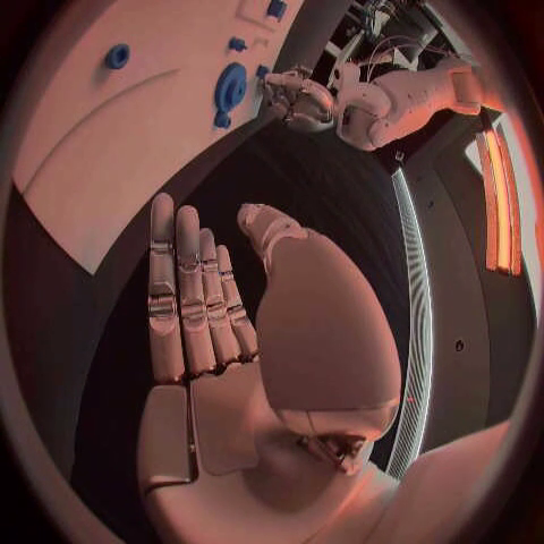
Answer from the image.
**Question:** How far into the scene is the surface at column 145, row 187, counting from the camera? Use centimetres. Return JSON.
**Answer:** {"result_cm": 13.0}

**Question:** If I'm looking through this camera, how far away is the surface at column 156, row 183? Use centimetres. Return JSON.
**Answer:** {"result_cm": 14.5}

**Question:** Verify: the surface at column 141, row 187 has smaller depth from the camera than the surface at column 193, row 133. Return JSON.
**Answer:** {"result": true}

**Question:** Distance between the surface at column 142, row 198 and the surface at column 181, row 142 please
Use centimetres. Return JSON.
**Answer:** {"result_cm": 7.4}

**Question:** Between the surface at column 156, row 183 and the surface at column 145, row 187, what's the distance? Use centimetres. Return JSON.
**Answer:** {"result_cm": 1.8}

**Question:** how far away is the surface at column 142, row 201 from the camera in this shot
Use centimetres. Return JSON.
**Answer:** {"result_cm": 13.5}

